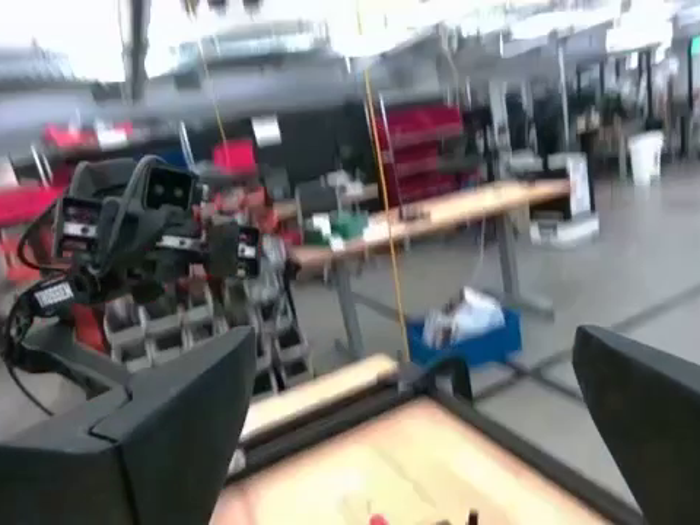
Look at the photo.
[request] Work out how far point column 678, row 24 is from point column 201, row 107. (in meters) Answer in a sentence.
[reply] I get 4.73 m.
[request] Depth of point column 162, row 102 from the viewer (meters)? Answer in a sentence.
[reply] It's roughly 4.32 m from the lens.
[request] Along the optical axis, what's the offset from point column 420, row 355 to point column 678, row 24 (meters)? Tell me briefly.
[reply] Just about 2.08 m.
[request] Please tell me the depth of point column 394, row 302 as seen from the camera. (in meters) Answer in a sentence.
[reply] It's roughly 3.46 m from the lens.
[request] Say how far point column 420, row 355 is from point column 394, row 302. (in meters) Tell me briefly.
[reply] Approximately 1.02 m.
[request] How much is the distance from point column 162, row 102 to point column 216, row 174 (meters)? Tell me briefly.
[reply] About 2.63 m.
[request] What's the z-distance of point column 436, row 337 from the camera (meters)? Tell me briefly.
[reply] About 2.42 m from the camera.
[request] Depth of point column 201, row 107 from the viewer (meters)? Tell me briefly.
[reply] Depth: 4.42 m.
